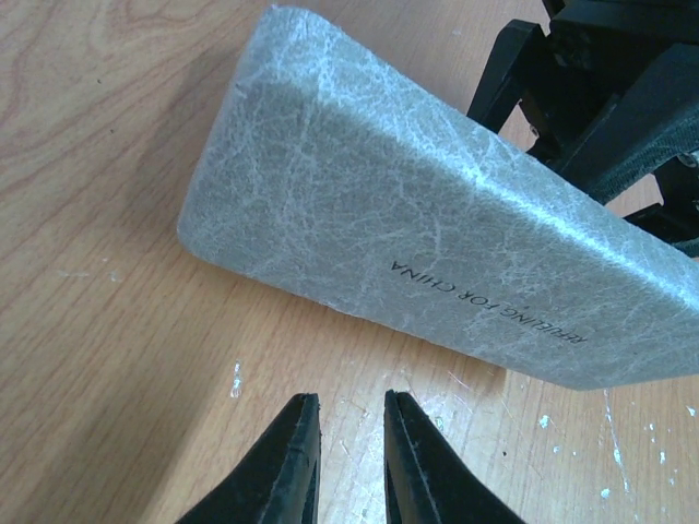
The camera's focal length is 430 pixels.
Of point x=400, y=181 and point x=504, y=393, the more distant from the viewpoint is point x=504, y=393.
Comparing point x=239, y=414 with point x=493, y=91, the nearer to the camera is point x=239, y=414.
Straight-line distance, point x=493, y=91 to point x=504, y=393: 12 cm.
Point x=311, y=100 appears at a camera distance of 6 cm.
